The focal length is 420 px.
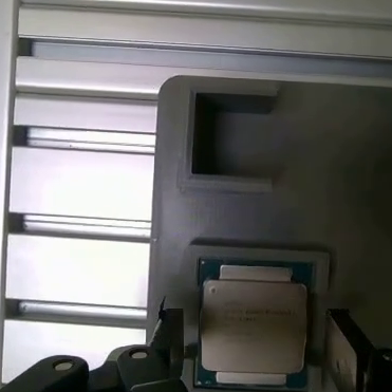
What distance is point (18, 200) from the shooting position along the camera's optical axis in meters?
0.194

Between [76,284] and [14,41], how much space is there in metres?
0.113

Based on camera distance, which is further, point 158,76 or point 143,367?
point 158,76

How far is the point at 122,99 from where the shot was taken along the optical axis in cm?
18.9

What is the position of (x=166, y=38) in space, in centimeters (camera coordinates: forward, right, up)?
(18.6, -1.3, 7.0)

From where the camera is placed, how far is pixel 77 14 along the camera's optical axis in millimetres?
188

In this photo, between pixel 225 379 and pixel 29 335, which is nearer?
pixel 225 379

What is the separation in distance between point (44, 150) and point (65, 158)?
0.010 m

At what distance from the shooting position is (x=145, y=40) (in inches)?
7.35

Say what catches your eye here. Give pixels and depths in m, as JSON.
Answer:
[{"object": "cpu", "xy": [254, 326], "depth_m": 0.166}]

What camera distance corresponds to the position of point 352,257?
0.579ft

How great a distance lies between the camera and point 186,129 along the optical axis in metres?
0.143

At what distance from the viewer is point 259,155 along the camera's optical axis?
178 millimetres

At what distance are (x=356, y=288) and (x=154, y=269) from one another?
8.8cm

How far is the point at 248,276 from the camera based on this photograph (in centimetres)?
16.9

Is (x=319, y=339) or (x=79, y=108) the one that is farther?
(x=79, y=108)

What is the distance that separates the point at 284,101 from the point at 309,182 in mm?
36

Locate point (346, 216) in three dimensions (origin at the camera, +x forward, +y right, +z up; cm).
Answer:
(17.6, 6.5, -0.9)
